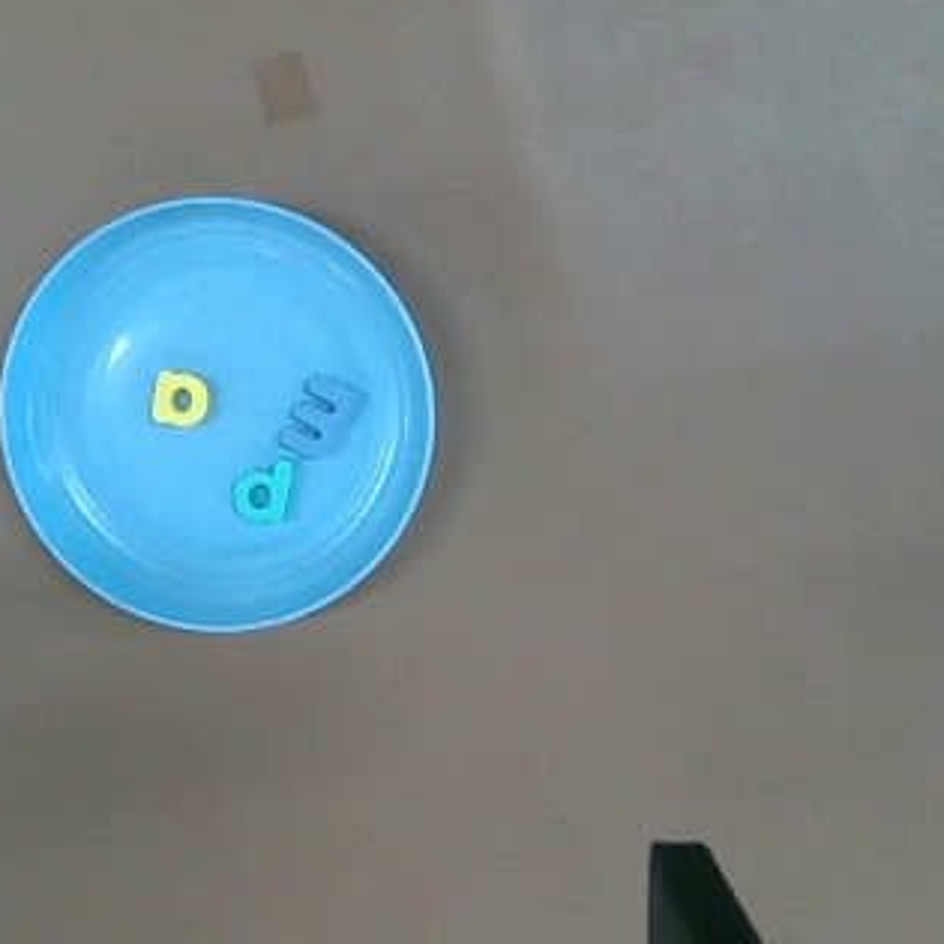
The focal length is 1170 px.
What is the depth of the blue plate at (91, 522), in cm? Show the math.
Real size ≈ 19.9 cm
Edges: (217, 199), (217, 633)
Size in pixels = 633 - 199 = 434 px
Distance = focal length × real size / size in pixels = 1170 × 19.9 / 434 = 53.6 cm
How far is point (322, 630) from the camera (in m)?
0.562
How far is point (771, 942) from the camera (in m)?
0.576
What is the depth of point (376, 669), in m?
0.564
